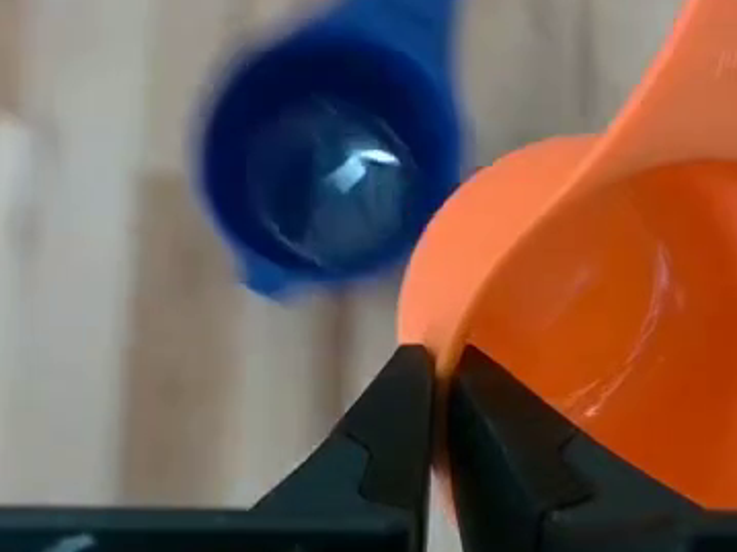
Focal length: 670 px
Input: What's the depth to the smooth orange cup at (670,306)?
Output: 13.1cm.
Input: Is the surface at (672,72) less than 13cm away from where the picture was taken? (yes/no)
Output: Yes.
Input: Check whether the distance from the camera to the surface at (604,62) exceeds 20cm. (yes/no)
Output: Yes.
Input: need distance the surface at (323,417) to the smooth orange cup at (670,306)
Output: 15.4cm.
